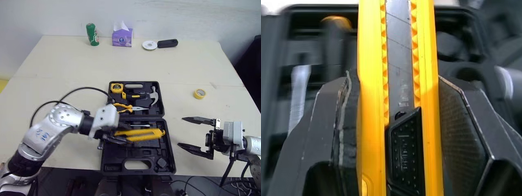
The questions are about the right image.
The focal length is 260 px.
Between the knife near x=395, y=47 and the surface at x=265, y=169, the one lying at greater depth is the surface at x=265, y=169.
The z-distance from the camera to the surface at x=446, y=147 is 80 mm.
In camera coordinates, the surface at x=332, y=12 has a depth of 227 mm.
In camera coordinates, the surface at x=521, y=174 has a depth of 56 mm.
The scene depth at the surface at x=357, y=155 is 61 mm.
